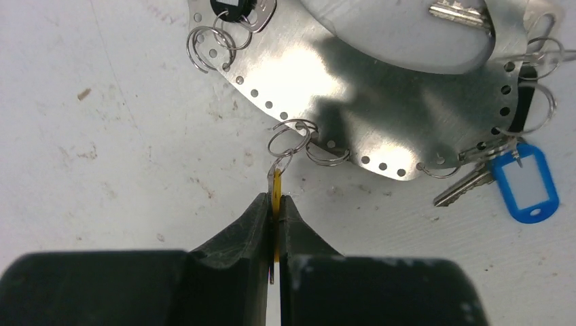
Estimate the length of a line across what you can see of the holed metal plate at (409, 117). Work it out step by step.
Real size ≈ 13.4 cm
Edges: (238, 90), (517, 90)
Size in pixels = 517 − 238 = 279 px
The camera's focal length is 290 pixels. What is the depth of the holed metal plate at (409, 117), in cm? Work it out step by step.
Distance = focal length × real size / size in pixels = 290 × 13.4 / 279 = 13.9 cm
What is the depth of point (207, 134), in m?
0.176
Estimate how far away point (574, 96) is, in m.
0.131
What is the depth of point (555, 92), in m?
0.132
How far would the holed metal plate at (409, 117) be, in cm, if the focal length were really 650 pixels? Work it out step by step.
Distance = focal length × real size / size in pixels = 650 × 13.4 / 279 = 31.2 cm
